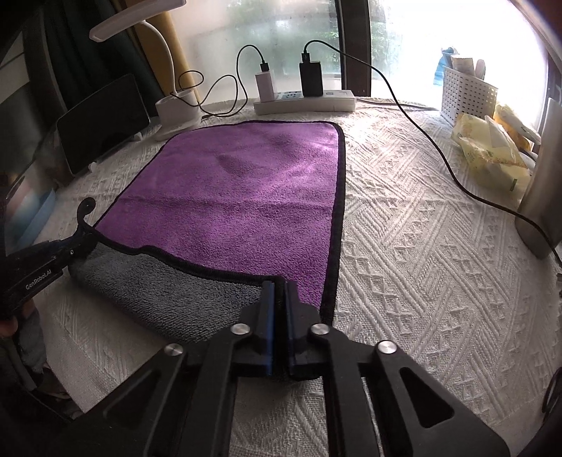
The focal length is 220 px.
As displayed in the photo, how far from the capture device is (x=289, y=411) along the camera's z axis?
88 mm

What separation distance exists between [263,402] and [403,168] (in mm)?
249

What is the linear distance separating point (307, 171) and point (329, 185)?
0.032 metres

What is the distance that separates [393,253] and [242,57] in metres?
0.603

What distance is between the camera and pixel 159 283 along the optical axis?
132 mm

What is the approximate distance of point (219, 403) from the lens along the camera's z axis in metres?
0.043

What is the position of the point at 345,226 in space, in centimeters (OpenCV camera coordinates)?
(5.3, -0.4, 16.7)

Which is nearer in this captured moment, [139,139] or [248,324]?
[248,324]

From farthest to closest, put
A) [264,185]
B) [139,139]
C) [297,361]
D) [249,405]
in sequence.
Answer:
1. [139,139]
2. [264,185]
3. [249,405]
4. [297,361]

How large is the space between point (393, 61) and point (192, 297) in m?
0.628

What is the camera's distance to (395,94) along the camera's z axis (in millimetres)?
427

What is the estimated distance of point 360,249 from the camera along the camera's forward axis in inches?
5.98

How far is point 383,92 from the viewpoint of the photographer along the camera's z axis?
0.433m

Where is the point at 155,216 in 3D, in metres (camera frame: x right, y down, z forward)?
(-0.130, -0.015, 0.202)

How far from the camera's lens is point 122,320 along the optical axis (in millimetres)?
133

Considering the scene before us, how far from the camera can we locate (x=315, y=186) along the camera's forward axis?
0.642 ft

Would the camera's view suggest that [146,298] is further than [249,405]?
Yes

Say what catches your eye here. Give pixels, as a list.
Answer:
- metal container (544,197)
- white basket (467,95)
